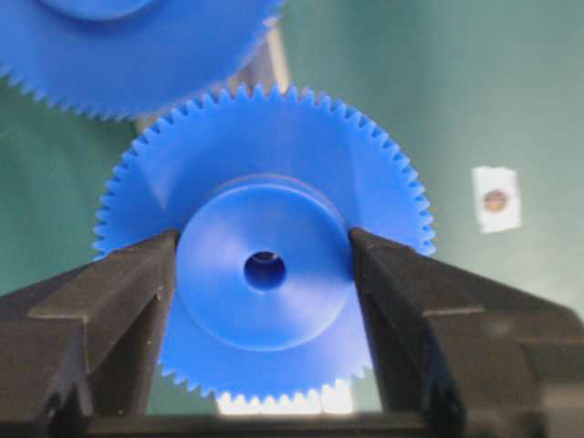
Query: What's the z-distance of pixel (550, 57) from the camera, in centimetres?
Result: 24.5 cm
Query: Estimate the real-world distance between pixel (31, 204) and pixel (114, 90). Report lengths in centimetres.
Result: 10.3 cm
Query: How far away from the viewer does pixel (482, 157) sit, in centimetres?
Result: 26.4 cm
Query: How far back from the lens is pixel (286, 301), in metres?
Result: 0.157 m
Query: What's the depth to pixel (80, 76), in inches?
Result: 8.1 in
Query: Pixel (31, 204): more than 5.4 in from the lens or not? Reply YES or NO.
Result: YES
